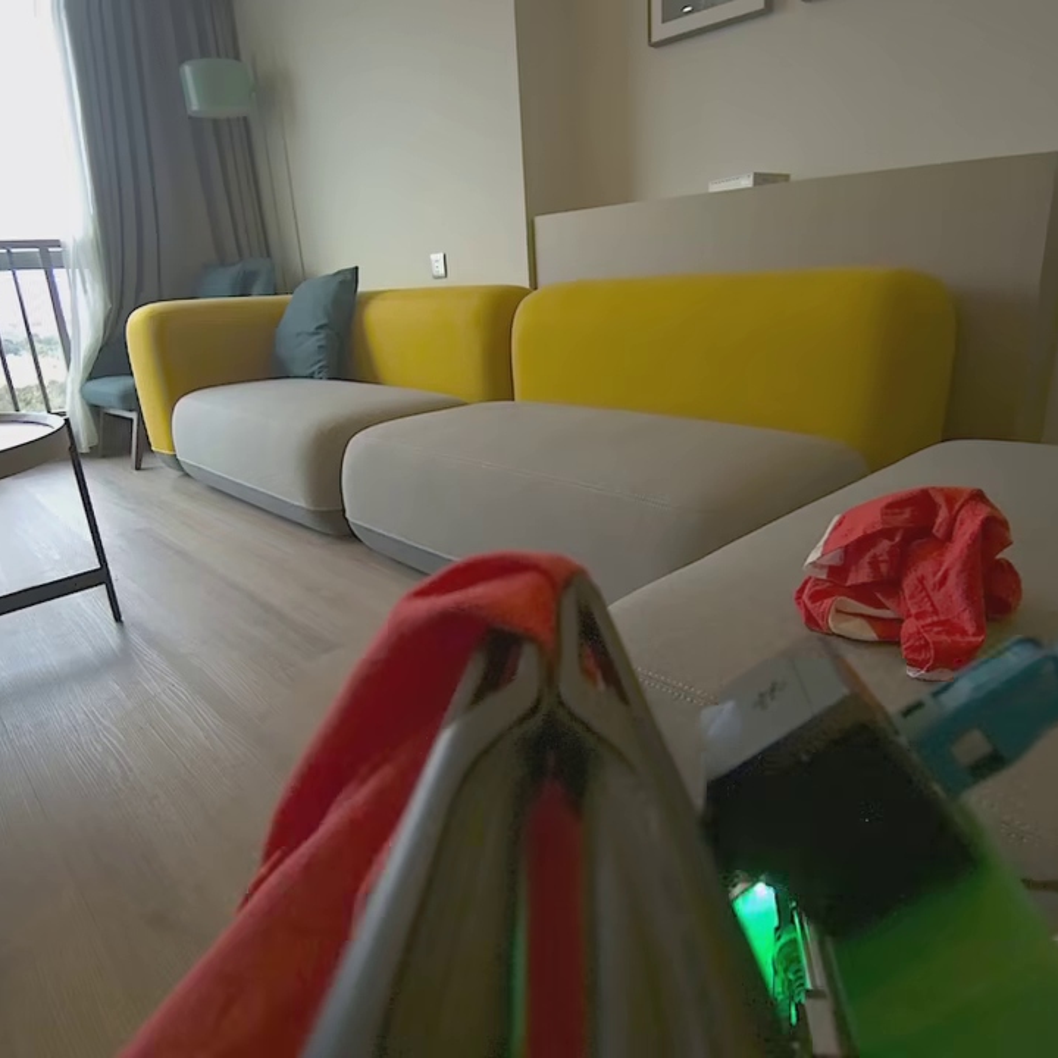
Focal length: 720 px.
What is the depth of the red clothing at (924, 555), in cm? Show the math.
True span ≈ 13.4 cm
Opposite edges: (886, 640), (955, 488)
Span in pixels = √((955 − 886)² + (640 − 488)²) = 167 px
Distance from the camera = focal length × true span / span in pixels = 720 × 13.4 / 167 = 57.8 cm
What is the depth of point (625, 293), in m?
1.698
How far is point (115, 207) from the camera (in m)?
2.901
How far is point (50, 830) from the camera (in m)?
0.937
